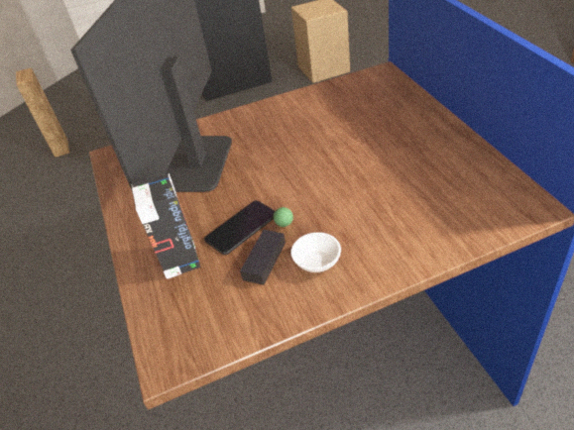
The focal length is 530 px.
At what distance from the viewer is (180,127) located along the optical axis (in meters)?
1.270

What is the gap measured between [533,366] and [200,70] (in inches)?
55.82

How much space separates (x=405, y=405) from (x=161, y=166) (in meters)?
1.112

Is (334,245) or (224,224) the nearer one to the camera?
(334,245)

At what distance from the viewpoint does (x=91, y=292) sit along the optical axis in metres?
2.244

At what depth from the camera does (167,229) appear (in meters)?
1.026

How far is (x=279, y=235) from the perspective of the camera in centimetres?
111.6

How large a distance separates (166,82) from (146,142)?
16.6 cm

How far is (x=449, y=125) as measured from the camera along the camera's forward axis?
137.1 centimetres

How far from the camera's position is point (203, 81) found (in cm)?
145.3

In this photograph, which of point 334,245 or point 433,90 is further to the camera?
point 433,90

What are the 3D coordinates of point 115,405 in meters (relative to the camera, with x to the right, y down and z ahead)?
(-0.578, 0.646, 1.858)

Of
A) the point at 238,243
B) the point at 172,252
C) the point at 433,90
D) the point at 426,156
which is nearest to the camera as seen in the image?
the point at 172,252

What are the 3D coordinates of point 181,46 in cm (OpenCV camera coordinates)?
(-25.0, -40.5, 129.9)

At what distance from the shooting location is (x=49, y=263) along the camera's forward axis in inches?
94.55

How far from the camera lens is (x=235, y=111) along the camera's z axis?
5.051 ft

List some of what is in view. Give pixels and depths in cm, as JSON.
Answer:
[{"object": "monitor", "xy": [153, 83], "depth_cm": 113.9}, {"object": "bowl", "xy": [315, 252], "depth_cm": 110.3}, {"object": "block", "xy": [263, 257], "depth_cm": 107.8}, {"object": "box", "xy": [166, 225], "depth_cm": 102.0}]

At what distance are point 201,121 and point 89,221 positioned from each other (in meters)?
1.282
